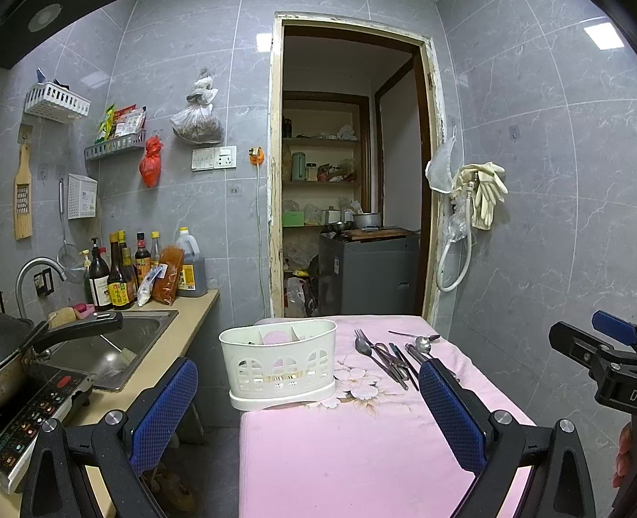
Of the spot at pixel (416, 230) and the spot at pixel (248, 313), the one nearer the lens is the spot at pixel (248, 313).
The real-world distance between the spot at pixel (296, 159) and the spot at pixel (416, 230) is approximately 1.217 meters.
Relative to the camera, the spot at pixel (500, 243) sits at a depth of 0.864 meters.
